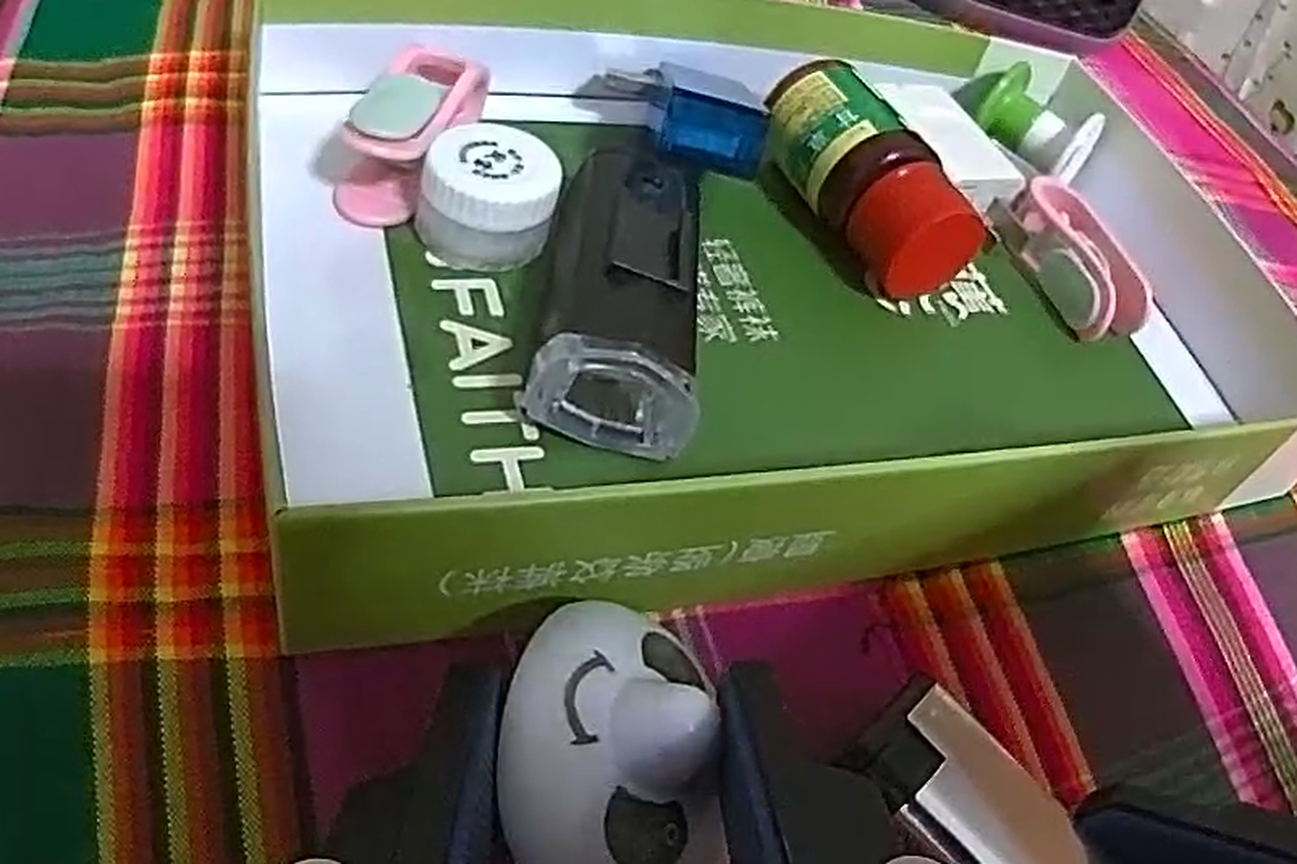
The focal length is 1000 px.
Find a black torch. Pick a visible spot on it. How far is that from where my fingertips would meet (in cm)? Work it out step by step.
Where the fingertips would meet: pixel (597, 695), depth ≈ 13.1 cm
Black torch: pixel (620, 292), depth ≈ 16.7 cm
Forward = object depth - fingertip depth = 16.7 - 13.1 = 3.6 cm
Right of the fingertips ≈ 0.4 cm
Down from the fingertips ≈ -5.9 cm
Distance = √(forward² + right² + down²) = √(3.6² + 0.4² + (-5.9)²) = 6.9 cm
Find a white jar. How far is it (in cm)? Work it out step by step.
Pixel: (490, 186)
Edges: (418, 189), (556, 205)
Size in pixels = √((556 - 418)² + (205 - 189)²) = 139 px
True size ≈ 2.6 cm
Distance = focal length · true size / size in pixels = 1000 · 2.6 / 139 = 18.7 cm
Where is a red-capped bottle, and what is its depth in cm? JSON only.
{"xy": [870, 178], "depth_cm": 20.5}
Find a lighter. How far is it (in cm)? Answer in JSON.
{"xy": [992, 793], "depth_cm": 13.2}
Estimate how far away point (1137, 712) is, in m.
0.165
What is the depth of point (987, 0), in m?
0.327
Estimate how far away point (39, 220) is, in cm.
17.8
